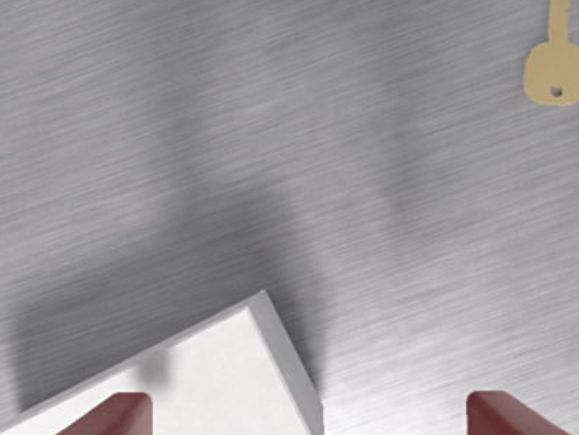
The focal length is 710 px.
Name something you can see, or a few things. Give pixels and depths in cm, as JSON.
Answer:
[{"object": "box", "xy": [203, 422], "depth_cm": 17.9}, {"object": "key", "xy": [556, 57], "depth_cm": 23.7}]

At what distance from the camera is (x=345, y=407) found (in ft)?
0.783

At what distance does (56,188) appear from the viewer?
9.64 inches

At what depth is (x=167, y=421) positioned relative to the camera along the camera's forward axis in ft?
0.587

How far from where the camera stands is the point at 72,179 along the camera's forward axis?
0.803ft

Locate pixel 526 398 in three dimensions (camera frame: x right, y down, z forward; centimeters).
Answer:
(7.8, 5.9, 23.6)

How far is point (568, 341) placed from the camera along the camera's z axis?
237 mm

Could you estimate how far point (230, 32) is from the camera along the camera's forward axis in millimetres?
244

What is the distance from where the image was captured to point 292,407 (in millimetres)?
178

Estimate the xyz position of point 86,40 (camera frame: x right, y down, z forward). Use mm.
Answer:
(-71, -62, 246)

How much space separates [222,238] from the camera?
0.794 ft
